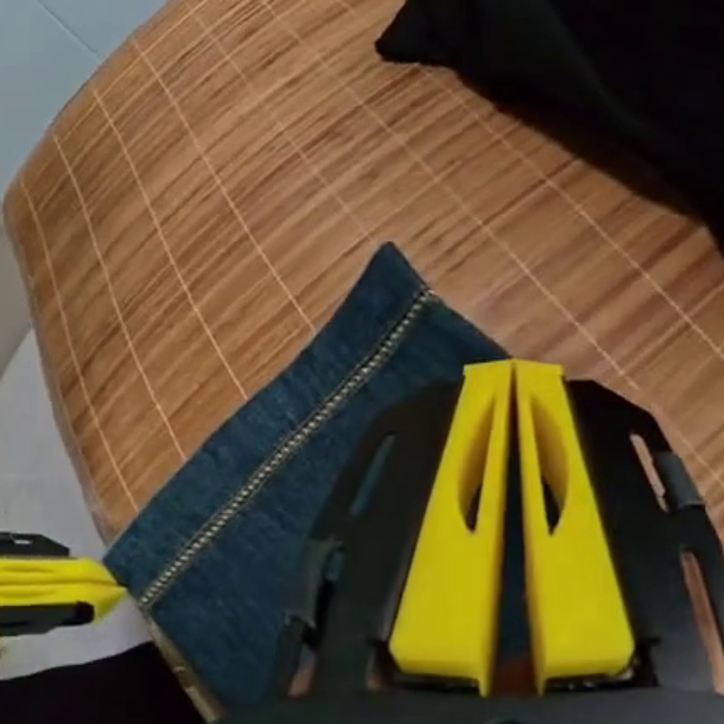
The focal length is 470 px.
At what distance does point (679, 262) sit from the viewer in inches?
8.28

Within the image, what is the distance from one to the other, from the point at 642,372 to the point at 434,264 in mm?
130

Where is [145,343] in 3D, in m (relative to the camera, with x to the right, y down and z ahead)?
(-0.156, -0.014, 0.332)

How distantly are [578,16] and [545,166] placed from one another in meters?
0.089

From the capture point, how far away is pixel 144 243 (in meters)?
0.350

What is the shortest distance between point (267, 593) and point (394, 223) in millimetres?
224

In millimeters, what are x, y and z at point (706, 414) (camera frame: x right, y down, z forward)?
(174, 26, 193)

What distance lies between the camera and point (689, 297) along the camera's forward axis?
20.6 centimetres

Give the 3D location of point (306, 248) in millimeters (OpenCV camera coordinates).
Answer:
(-37, -70, 295)

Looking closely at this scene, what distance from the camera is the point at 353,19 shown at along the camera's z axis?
32.5cm

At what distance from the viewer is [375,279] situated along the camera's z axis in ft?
0.886

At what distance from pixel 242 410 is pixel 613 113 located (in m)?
0.261

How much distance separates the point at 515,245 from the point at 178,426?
0.240m

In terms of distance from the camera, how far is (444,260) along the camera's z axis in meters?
0.261

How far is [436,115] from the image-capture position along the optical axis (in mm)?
282

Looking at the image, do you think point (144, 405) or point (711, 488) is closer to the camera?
point (711, 488)

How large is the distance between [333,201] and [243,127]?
0.112 metres

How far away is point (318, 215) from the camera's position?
29.7cm

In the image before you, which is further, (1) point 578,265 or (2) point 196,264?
(2) point 196,264

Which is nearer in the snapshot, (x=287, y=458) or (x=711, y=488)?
(x=711, y=488)

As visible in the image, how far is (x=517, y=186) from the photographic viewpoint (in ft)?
0.831
